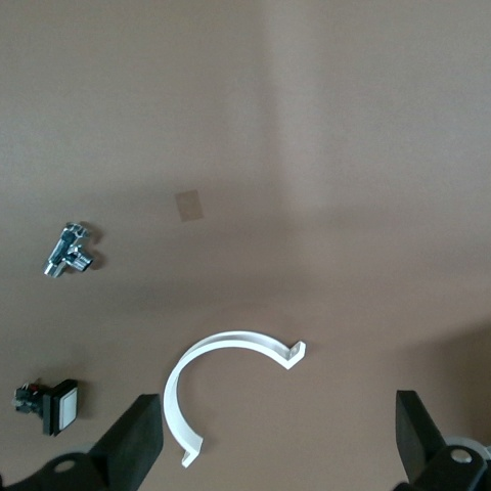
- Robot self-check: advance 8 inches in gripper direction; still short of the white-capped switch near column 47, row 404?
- yep
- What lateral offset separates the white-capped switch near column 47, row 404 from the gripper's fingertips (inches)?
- Maybe 10.4 inches to the left.
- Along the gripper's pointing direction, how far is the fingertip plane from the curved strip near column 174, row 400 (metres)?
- Estimated 0.271 metres.
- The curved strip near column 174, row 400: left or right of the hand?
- Left for the curved strip near column 174, row 400.
